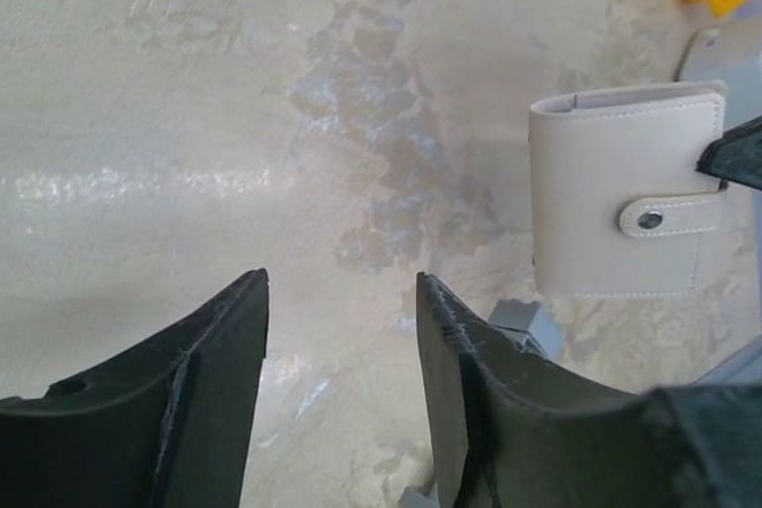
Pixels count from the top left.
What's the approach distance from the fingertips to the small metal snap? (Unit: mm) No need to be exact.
roughly 62 millimetres
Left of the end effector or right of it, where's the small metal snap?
right
